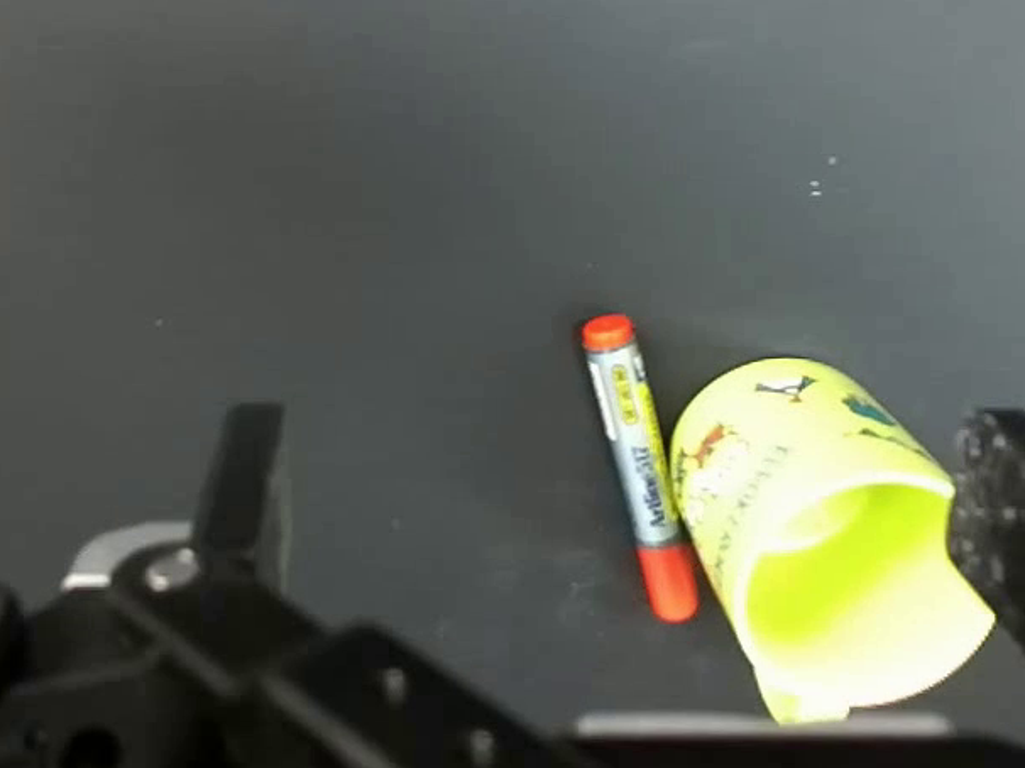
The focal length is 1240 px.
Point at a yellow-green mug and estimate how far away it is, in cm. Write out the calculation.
Pixel: (814, 494)
Opposite edges: (755, 362), (904, 697)
Apparent size = sqrt((904 - 755)^2 + (697 - 362)^2) = 367 px
Physical size: about 12.4 cm
Distance from the camera = focal length * physical size / apparent size = 1240 * 12.4 / 367 = 41.9 cm
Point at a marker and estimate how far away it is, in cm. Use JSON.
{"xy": [611, 339], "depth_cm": 44.5}
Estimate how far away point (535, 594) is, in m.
0.500
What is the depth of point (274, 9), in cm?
41.8
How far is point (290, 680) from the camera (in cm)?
9.2
